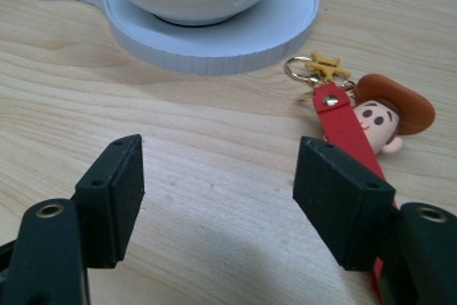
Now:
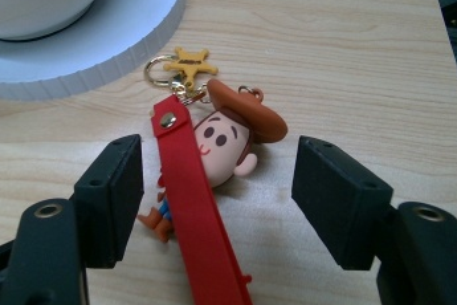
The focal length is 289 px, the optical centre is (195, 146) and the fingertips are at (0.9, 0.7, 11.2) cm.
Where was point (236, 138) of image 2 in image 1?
[391, 121]
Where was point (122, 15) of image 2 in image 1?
[270, 19]
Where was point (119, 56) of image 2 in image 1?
[272, 49]
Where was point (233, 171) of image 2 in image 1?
[382, 149]
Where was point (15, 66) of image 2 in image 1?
[182, 44]
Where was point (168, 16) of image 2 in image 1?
[309, 26]
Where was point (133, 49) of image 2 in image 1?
[282, 46]
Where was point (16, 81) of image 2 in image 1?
[188, 54]
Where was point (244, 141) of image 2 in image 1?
[395, 125]
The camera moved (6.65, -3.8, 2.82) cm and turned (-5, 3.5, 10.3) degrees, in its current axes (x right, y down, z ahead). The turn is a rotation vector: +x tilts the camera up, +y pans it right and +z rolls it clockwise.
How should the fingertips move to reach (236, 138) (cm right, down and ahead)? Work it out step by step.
Match in image 1: (391, 121)
Lens distortion: small
Corrected for the turn = (391, 121) rotated by (5, -3.5, -10.3) degrees = (360, 64)
Parallax in x = 360 - 236 = 124 px
Pixels from centre = 360 - 195 = 165 px
Depth = (focal length · move right - pixels from centre · move ahead) / parallax = (289 · 6.65 - 165 · 2.82) / 124 = (1921.85 - 465.3) / 124 = 1456.55 / 124 = 11.7 cm
Right of the camera = (x - centre x) · depth / focal length = (236 - 195) · 11.7 / 289 = 1.7 cm
Down from the camera = (y - centre y) · depth / focal length = (138 - 146) · 11.7 / 289 = -0.3 cm
From the fingertips = (right, down, depth) - fingertips = (1.7, -0.3, 11.7) - (0.9, 0.7, 11.2) = (0.8, -1.0, 0.5) cm
Would the fingertips close on that exact spot? maybe
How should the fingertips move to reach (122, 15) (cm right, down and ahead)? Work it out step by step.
Match in image 1: (270, 19)
Lens distortion: small
Corrected for the turn = (270, 19) rotated by (5, -3.5, -10.3) degrees = (228, -21)
Parallax in x = 228 - 122 = 106 px
Pixels from centre = 228 - 195 = 33 px
Depth = (focal length · move right - pixels from centre · move ahead) / parallax = (289 · 6.65 - 33 · 2.82) / 106 = (1921.85 - 93.06) / 106 = 1828.79 / 106 = 17.3 cm
Right of the camera = (x - centre x) · depth / focal length = (122 - 195) · 17.3 / 289 = -4.4 cm
Down from the camera = (y - centre y) · depth / focal length = (15 - 146) · 17.3 / 289 = -7.8 cm
From the fingertips = (right, down, depth) - fingertips = (-4.4, -7.8, 17.3) - (0.9, 0.7, 11.2) = (-5.3, -8.5, 6.1) cm
Would the fingertips close on that exact spot? no
